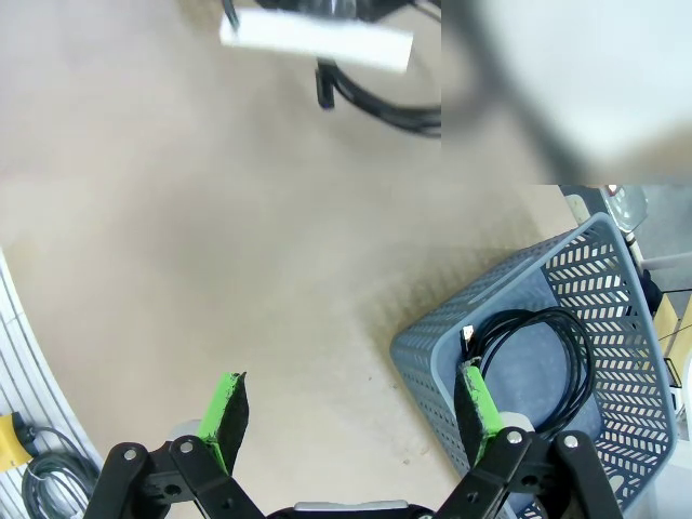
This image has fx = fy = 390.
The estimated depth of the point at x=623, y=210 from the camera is 105.7 cm.
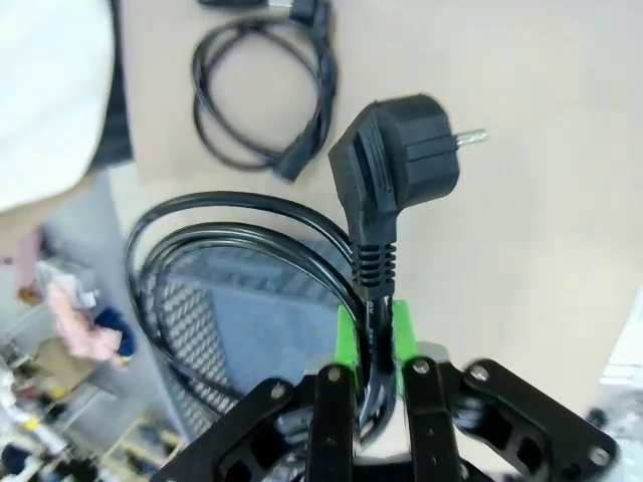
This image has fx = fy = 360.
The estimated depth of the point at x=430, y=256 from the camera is 34.6 cm.
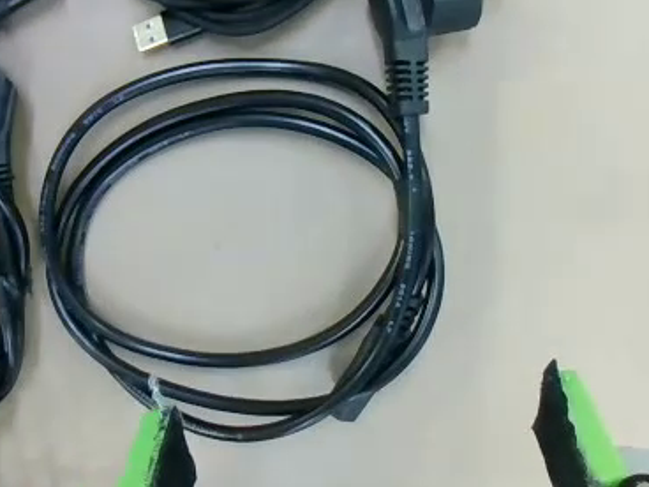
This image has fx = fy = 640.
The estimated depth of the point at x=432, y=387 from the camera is 27.6 cm.
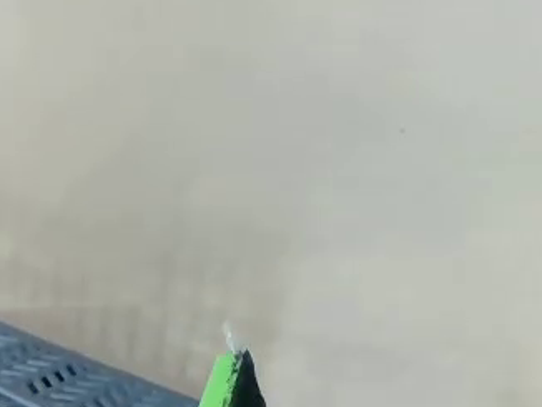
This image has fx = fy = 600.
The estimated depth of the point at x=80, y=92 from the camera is 32.6 cm.
